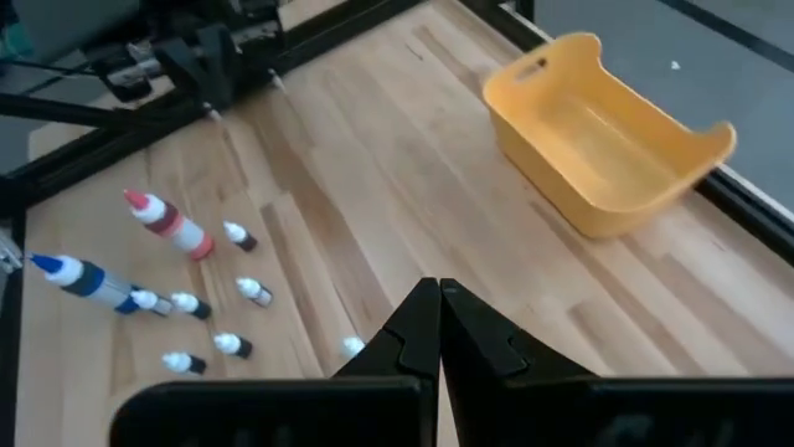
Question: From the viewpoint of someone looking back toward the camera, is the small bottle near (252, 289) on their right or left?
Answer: right

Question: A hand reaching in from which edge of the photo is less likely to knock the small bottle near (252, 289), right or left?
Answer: right

